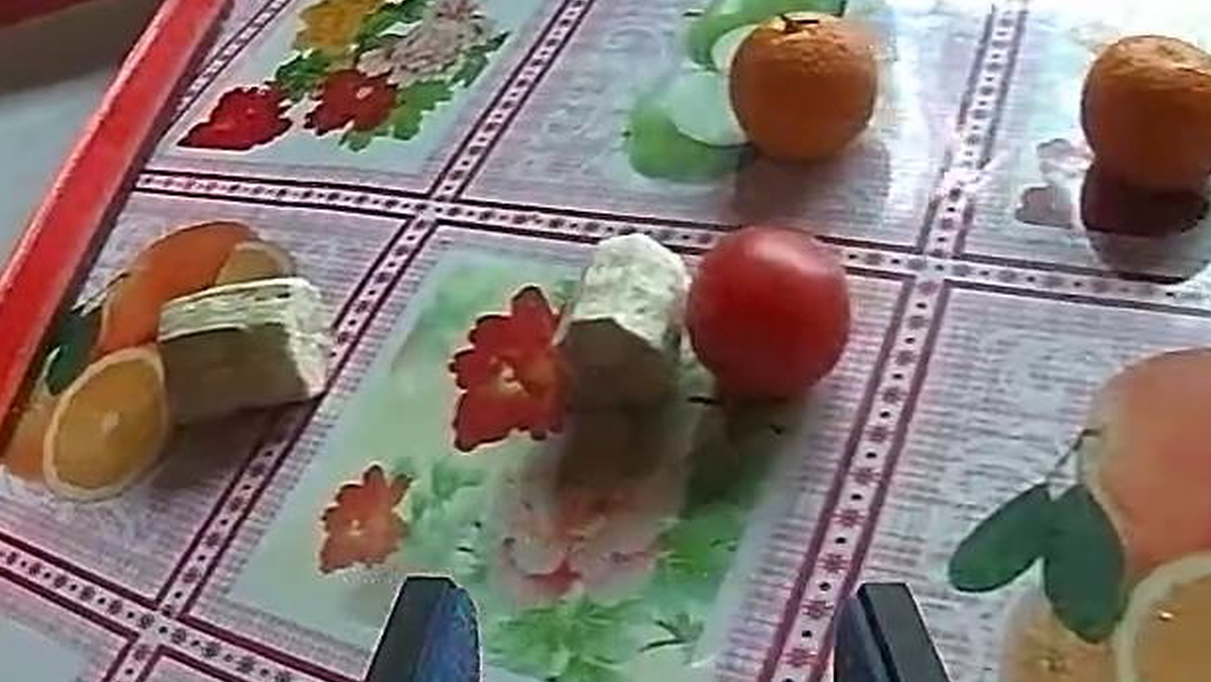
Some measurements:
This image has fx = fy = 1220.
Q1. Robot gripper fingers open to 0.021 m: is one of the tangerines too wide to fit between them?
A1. yes

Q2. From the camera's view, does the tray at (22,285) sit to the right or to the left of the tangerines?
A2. left

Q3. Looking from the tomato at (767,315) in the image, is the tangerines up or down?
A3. up

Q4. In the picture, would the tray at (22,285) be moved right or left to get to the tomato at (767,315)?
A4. right

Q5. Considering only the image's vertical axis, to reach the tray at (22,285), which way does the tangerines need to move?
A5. down

